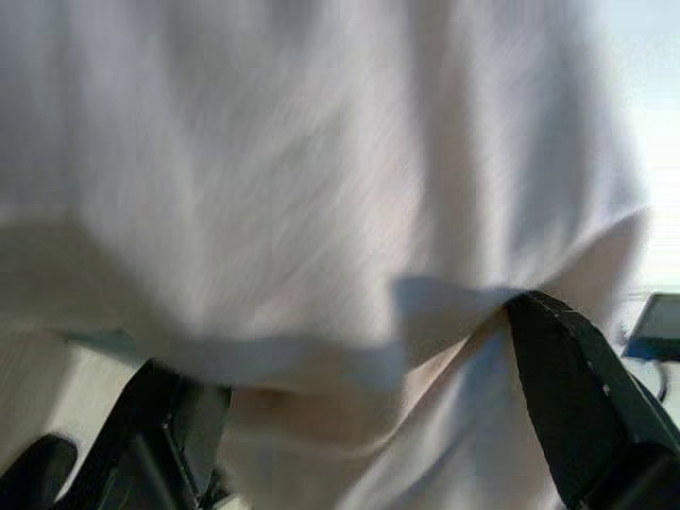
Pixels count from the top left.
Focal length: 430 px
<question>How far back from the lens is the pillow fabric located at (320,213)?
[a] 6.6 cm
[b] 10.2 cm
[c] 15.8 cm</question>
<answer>a</answer>
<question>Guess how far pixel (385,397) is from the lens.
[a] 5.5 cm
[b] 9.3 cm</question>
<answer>b</answer>
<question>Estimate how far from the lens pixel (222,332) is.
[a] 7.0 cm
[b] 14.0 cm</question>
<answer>a</answer>
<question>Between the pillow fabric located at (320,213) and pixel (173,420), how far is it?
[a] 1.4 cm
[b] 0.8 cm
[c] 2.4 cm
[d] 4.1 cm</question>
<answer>d</answer>
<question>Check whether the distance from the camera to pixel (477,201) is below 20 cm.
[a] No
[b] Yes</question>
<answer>b</answer>
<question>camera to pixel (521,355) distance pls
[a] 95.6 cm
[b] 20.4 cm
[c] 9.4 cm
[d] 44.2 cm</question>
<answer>c</answer>
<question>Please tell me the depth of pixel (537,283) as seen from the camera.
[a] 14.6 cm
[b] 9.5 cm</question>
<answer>b</answer>
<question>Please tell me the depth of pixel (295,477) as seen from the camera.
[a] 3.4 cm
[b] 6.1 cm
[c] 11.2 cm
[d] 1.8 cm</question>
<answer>c</answer>
